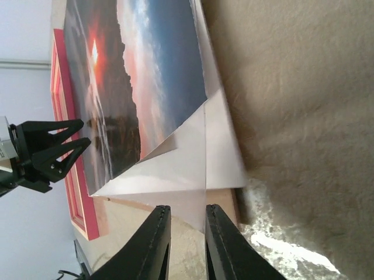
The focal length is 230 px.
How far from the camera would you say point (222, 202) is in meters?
0.112

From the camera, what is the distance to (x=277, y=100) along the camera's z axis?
8.3cm

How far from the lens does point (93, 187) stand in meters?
0.375

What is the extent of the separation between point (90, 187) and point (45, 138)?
109 mm

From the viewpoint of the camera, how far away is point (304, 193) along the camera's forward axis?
7.9 cm

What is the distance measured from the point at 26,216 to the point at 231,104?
102.5cm

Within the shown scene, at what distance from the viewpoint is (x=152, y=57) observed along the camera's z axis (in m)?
0.150

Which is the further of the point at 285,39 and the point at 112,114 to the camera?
the point at 112,114

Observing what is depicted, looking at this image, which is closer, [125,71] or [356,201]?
[356,201]

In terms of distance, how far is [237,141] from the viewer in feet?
0.334

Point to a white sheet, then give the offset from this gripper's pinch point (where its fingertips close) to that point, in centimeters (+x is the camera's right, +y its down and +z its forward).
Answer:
[225, 157], offset (1.7, -2.4, 1.1)

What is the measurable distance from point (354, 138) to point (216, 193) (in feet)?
0.220

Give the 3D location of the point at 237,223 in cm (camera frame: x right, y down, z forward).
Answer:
(2.4, 4.0, 10.7)

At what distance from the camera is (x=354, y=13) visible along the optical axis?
60mm

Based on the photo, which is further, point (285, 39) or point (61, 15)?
point (61, 15)

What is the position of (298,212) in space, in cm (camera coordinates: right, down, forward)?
(4.0, 2.6, 8.2)

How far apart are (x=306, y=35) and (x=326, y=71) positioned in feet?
0.045

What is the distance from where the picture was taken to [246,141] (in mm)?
98
